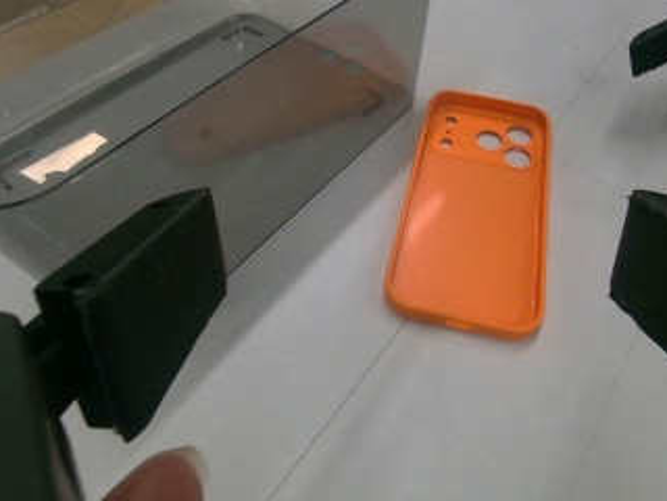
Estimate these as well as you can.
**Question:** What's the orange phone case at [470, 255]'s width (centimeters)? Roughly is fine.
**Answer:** 8 cm

